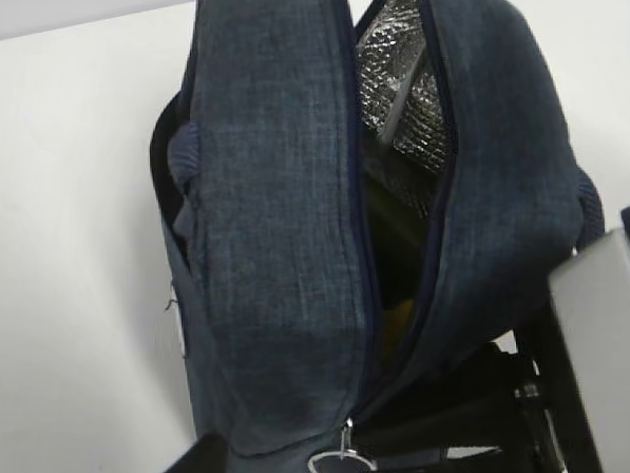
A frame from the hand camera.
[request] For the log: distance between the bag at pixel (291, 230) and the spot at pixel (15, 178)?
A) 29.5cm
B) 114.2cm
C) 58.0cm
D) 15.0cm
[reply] A
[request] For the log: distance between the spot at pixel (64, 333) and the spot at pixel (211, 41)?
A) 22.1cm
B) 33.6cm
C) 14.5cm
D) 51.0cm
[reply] A
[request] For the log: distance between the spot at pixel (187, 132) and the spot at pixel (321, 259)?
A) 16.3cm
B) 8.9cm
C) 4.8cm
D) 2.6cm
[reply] C
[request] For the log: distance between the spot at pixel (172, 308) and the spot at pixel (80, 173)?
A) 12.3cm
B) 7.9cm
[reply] A
